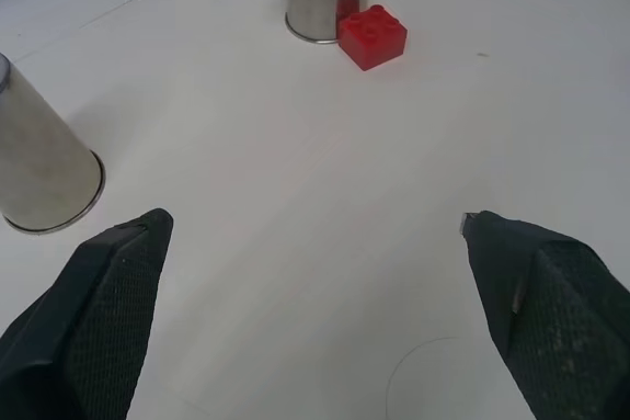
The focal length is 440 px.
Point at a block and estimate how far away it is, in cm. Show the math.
Position in the image: (371, 36)
Opposite edges: (343, 49), (401, 24)
Size in the image = sqrt((401 - 343)^2 + (49 - 24)^2) = 63 px
Actual size: about 3.9 cm
Distance from the camera = focal length * actual size / size in the image = 440 * 3.9 / 63 = 27.2 cm
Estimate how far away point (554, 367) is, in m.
0.067
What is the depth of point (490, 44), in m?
0.278
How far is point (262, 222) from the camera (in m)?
0.226
